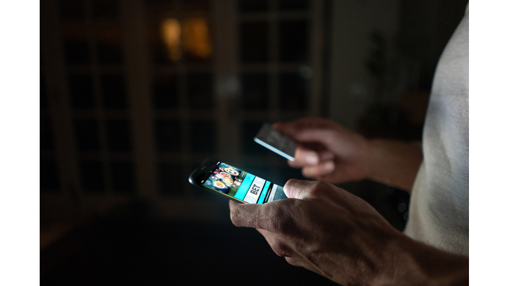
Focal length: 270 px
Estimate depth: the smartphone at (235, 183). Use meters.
0.294 m
